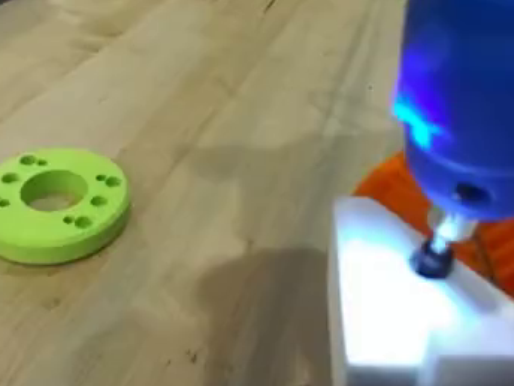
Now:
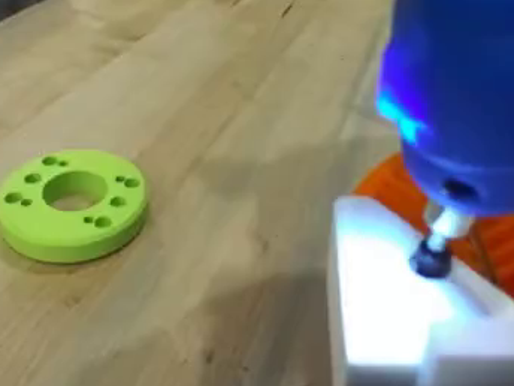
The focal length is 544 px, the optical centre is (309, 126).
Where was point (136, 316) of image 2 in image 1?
[119, 317]
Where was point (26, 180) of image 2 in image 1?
[3, 180]
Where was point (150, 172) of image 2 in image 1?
[131, 171]
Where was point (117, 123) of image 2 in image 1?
[97, 121]
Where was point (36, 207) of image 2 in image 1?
[14, 207]
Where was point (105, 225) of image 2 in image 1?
[85, 225]
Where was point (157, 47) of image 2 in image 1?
[138, 43]
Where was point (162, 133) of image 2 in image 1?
[143, 131]
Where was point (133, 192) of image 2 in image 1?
[115, 191]
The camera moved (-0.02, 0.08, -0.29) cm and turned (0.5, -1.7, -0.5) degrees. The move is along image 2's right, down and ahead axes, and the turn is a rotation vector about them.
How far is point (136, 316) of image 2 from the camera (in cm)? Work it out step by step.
Match in image 1: (119, 317)
Lens distortion: small
Without the rotation = (119, 317) rotated by (-0.5, 1.7, 0.5) degrees = (135, 319)
Parallax in y = 319 - 316 = 3 px, too small to triangulate
Estimated depth: about 30.4 cm
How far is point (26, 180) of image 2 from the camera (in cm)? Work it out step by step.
Match in image 1: (3, 180)
Lens distortion: small
Without the rotation = (3, 180) rotated by (-0.5, 1.7, 0.5) degrees = (23, 181)
Parallax in x = 23 - 26 = -3 px, too small to triangulate
Estimated depth: about 34.7 cm
